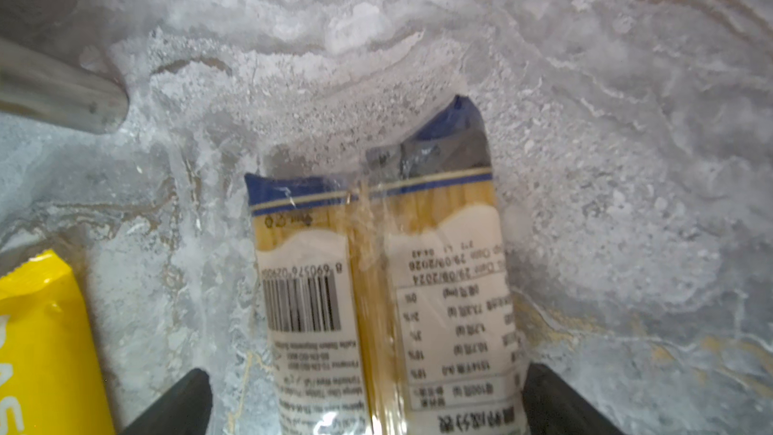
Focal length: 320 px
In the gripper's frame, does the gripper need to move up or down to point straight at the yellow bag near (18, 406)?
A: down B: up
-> A
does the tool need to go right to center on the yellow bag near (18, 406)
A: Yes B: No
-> B
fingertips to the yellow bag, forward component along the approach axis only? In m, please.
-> 0.020m
